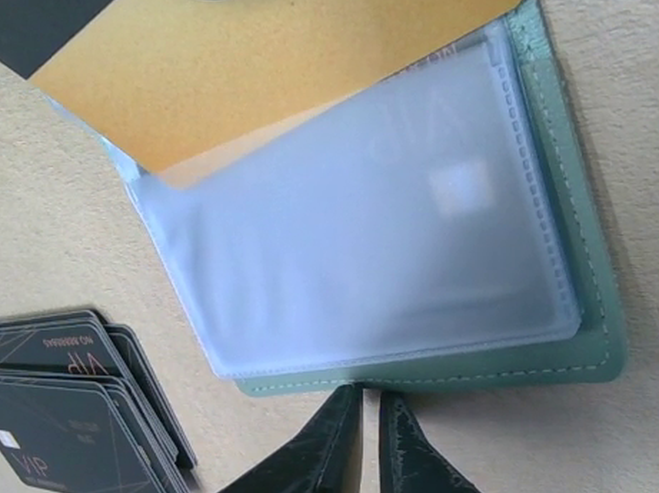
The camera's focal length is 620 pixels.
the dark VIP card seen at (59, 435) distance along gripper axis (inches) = 1.0
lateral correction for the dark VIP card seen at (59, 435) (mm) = 112 to the left
